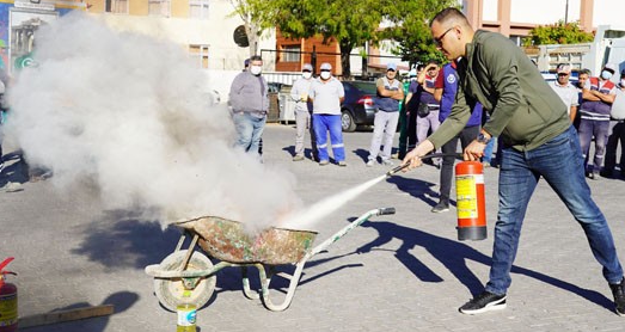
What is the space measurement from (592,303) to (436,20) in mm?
2607

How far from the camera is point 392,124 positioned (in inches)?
622

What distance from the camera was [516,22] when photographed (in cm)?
4554

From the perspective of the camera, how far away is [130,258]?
7623 millimetres

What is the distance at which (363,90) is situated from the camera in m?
24.9

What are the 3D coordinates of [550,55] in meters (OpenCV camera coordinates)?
(8.44, -3.92, 27.38)

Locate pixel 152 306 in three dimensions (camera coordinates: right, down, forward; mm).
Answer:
(-1226, 1076, 6044)

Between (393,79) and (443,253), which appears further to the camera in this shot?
(393,79)

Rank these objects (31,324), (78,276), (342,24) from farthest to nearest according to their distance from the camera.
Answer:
(342,24)
(78,276)
(31,324)

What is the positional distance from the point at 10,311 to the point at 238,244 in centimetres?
165

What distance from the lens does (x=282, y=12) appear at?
102ft

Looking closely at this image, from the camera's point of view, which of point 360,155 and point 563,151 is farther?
point 360,155

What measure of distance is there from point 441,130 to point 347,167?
9.53m

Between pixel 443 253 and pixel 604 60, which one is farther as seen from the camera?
pixel 604 60

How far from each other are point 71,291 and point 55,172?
3.62ft

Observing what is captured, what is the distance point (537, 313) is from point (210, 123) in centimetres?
289

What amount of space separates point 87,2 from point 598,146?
31.0ft

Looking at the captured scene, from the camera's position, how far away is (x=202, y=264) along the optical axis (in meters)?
6.00

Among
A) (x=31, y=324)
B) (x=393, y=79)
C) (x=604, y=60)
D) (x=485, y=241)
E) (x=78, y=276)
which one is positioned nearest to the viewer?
(x=31, y=324)

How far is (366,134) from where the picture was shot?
24181 mm

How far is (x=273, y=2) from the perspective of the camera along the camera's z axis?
3081 centimetres

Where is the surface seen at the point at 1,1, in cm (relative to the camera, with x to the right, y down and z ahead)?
(-758, -401, 1927)

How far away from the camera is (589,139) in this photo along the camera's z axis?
47.3 feet
